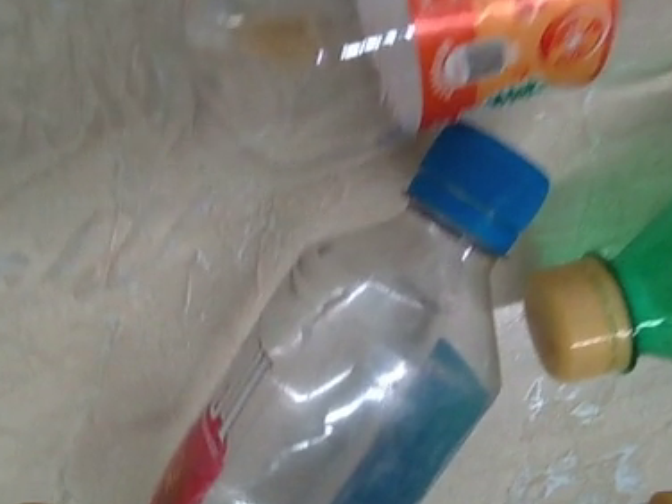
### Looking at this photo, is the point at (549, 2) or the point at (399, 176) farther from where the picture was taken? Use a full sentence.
Comparing the point at (549, 2) with the point at (399, 176), the object at greater depth is the point at (399, 176).

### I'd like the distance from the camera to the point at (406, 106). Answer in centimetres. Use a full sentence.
The estimated depth of the point at (406, 106) from the camera is 14.7 centimeters.

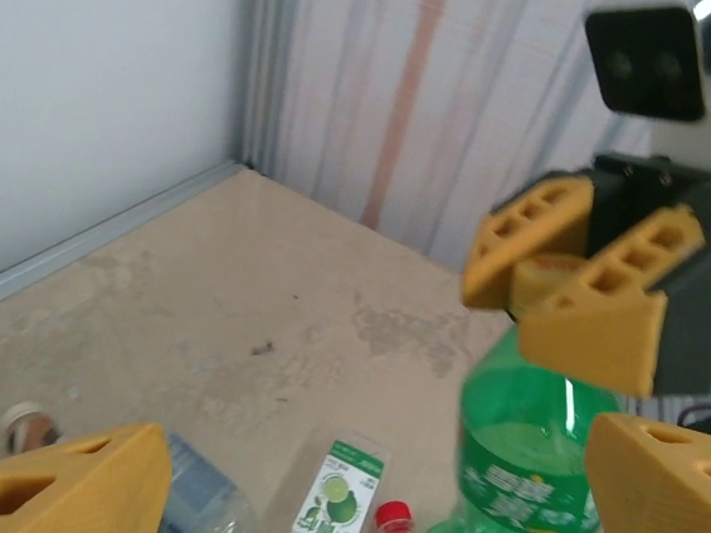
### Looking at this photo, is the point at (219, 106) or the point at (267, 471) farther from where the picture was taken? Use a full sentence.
Comparing the point at (219, 106) with the point at (267, 471), the object at greater depth is the point at (219, 106).

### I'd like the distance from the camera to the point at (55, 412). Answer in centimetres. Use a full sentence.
The estimated depth of the point at (55, 412) from the camera is 47.5 centimeters.

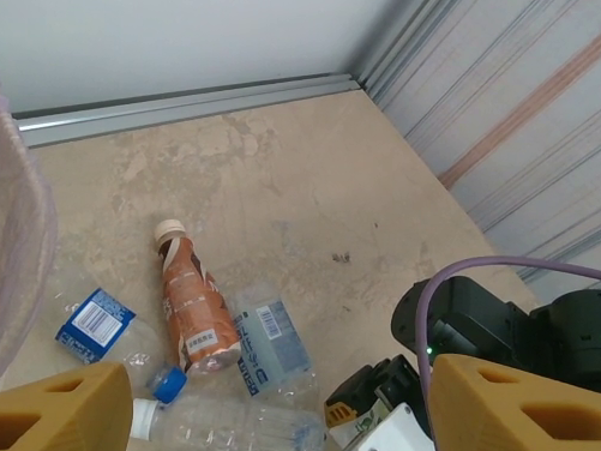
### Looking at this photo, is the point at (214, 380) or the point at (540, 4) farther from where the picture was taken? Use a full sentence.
Comparing the point at (214, 380) with the point at (540, 4), the object at greater depth is the point at (540, 4).

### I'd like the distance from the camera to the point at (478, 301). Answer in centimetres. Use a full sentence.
The estimated depth of the point at (478, 301) from the camera is 34.1 centimeters.

